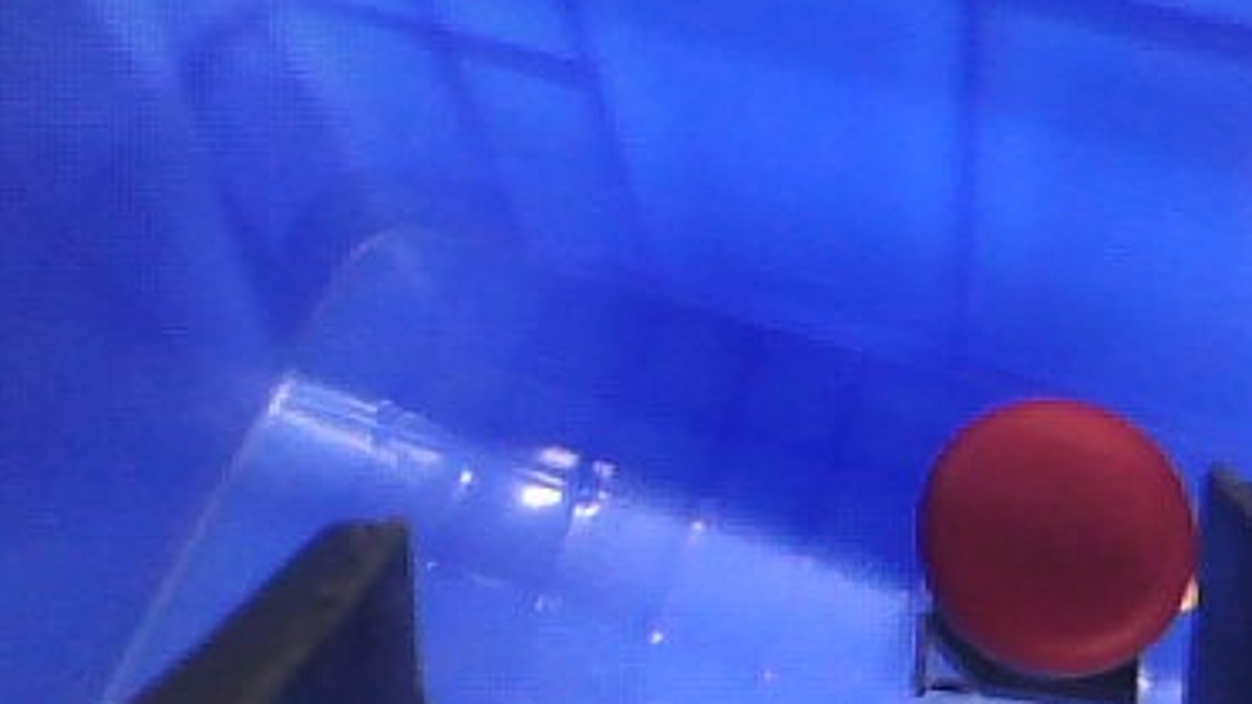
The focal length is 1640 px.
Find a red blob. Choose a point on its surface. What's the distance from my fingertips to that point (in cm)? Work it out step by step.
Where the fingertips would meet: pixel (803, 625), depth ~ 11.7 cm
Red blob: pixel (1055, 530), depth ~ 22.6 cm
Forward = object depth - fingertip depth = 22.6 - 11.7 = 10.9 cm
Right of the fingertips ~ 3.5 cm
Down from the fingertips ~ 1.6 cm
Straight-line distance = sqrt(forward**2 + right**2 + down**2) = sqrt(10.9**2 + 3.5**2 + 1.6**2) = 11.6 cm
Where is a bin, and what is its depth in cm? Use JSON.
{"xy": [328, 45], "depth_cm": 28.3}
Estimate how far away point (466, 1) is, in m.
0.26
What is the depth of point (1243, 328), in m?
0.26
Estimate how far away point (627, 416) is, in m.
0.32
